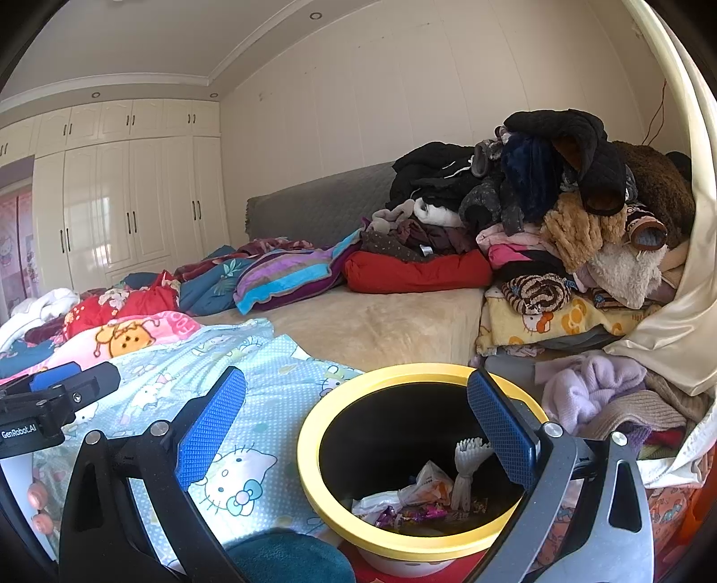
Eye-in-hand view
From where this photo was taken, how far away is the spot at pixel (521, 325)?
707 mm
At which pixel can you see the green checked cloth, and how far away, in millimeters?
no green checked cloth in this image
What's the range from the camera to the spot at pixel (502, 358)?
753 mm
